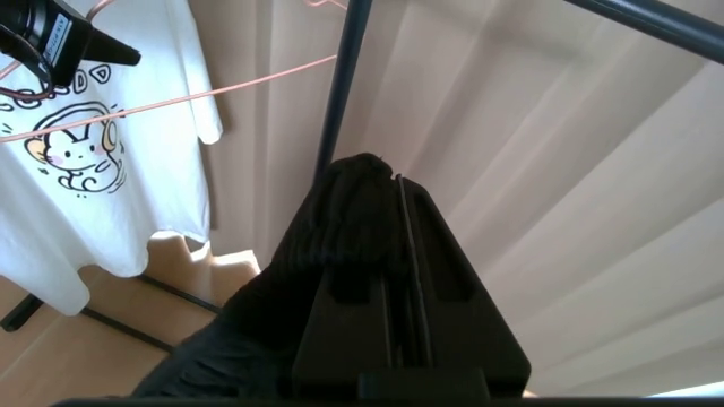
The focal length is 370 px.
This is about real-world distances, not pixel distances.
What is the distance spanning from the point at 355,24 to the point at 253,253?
115.2cm

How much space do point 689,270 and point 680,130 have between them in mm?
358

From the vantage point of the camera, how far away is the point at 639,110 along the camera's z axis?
21.41 inches

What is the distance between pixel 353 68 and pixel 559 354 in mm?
1145

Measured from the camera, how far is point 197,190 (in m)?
0.88

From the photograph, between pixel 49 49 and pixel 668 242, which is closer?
pixel 49 49

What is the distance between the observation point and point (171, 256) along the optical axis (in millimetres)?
1301

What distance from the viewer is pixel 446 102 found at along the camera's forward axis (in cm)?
68.9

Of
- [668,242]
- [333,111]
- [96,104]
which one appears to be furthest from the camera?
[668,242]

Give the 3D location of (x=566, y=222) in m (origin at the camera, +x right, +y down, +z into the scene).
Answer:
(0.413, 0.037, 0.741)

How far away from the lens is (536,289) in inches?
36.70

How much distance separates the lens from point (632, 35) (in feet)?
1.58

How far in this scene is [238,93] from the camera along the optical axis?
2.634 ft

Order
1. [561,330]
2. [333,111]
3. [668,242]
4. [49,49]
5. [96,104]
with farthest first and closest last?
1. [561,330]
2. [668,242]
3. [96,104]
4. [333,111]
5. [49,49]

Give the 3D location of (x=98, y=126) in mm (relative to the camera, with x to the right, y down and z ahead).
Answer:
(-440, -130, 613)

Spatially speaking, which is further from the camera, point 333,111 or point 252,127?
point 252,127

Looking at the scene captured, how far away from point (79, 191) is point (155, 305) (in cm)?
64.7

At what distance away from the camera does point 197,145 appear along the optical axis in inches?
30.28

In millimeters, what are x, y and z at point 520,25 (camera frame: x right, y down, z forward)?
(231, -257, 530)

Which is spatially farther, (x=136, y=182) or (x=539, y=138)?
(x=136, y=182)

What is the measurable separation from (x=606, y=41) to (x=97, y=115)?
77.7 centimetres

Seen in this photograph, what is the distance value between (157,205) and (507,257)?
2.767ft

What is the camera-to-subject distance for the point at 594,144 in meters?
0.61
